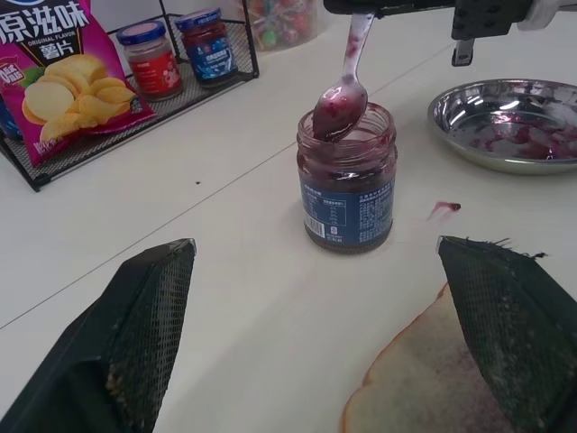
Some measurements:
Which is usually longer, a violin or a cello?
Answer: A cello
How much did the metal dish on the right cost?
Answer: Can't tell from the photo
I'd like to know the distance between the open jar located at (347,184) and the spoon located at (343,87).
Answer: 5.1 centimeters
What's nearer the camera in this picture, point (410,73) or the open jar located at (347,184)?
Answer: The open jar located at (347,184)
From the camera, how far is point (338,336)?
Answer: 19.3 centimeters
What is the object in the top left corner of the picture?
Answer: A bag of potato chips
Distance of the spoon located at (343,87) from the lens?
Answer: 18.7 centimeters
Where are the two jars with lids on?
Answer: They are in the black wire tray, next to the purple snack bag.
